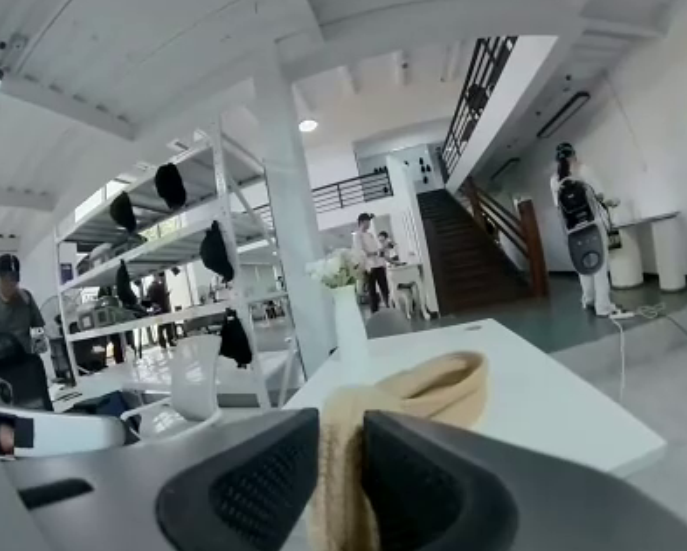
Prompt: How much distance separates the camera from the point at pixel (343, 516)?
Response: 0.1 meters

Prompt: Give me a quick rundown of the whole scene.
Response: A dark gripper is holding a tan piece of fabric at the edge of a white table. Behind it is a large white room with metal shelving holding dark hanging items on the left and a dark staircase towards the right. Several people are standing around, including one on the right wearing a backpack-like device.

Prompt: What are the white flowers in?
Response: The white flowers are in a tall white vase.

Prompt: depth from camera for the white table at pixel (544, 404)
Response: 0.3 meters

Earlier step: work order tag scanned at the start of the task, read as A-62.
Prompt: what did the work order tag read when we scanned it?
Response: The work order tag read A-62.

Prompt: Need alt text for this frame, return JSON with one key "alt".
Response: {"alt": "Wrist view of a gripper holding a tan cloth over a white table in a bright, high-ceilinged room with shelving, stairs and several people"}

